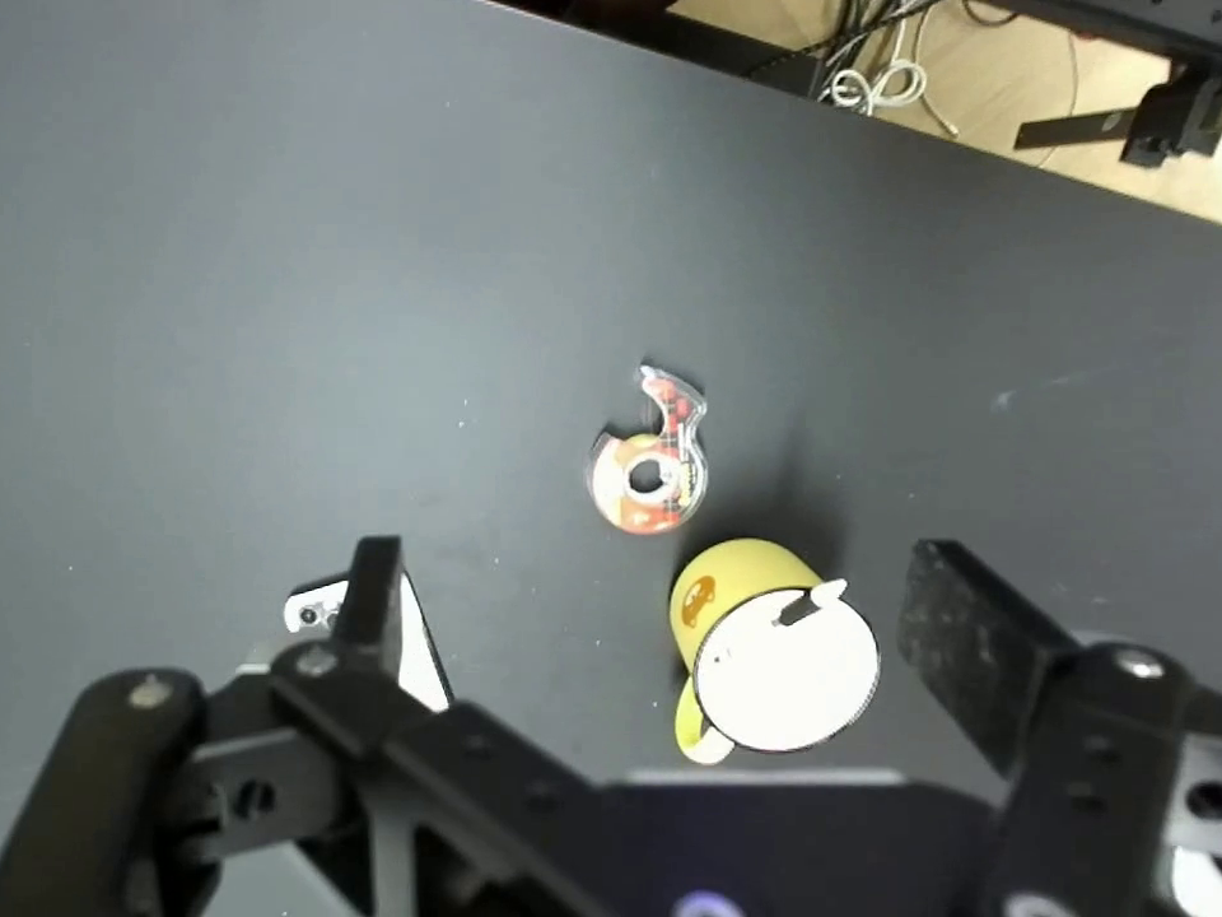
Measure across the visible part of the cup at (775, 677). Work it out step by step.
Actual span ≈ 11.2 cm
Endpoints: (770, 543), (779, 751)
Apparent span = sqrt((779 - 770)^2 + (751 - 543)^2) = 208 px
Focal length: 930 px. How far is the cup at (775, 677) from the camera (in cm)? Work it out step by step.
Distance = focal length * actual span / apparent span = 930 * 11.2 / 208 = 50.1 cm
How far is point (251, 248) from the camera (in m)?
0.493
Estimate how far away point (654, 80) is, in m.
0.477
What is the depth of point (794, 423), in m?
0.532
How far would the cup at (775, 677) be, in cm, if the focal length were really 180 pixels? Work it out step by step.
Distance = focal length * actual span / apparent span = 180 * 11.2 / 208 = 9.7 cm
